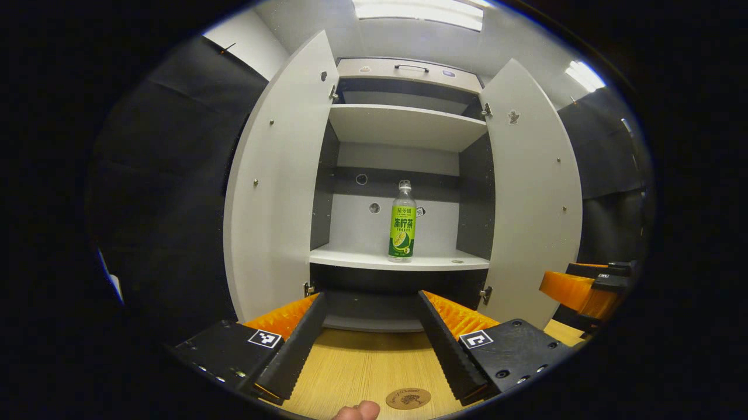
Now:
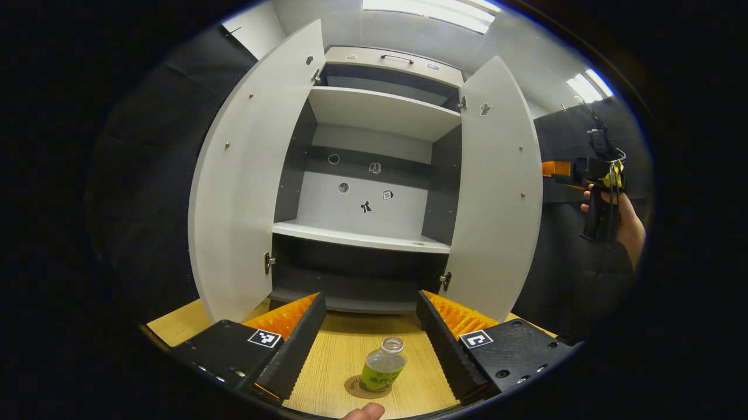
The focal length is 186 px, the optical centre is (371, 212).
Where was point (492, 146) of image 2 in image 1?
[523, 155]
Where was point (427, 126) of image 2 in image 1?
[452, 137]
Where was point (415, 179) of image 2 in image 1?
[445, 194]
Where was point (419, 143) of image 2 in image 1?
[445, 155]
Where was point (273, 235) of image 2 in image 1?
[310, 265]
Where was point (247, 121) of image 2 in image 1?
[271, 149]
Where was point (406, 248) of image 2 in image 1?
[444, 267]
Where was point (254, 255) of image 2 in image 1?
[294, 285]
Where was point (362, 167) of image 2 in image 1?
[390, 185]
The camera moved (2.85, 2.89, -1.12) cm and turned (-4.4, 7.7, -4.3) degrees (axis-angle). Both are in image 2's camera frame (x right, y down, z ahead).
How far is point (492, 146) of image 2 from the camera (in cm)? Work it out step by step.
Same point in image 1: (523, 155)
Lens distortion: too large to triangulate
Depth ≈ 32.0 cm
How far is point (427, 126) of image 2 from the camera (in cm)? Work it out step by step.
Same point in image 1: (452, 137)
Lens distortion: too large to triangulate
Depth ≈ 54.9 cm
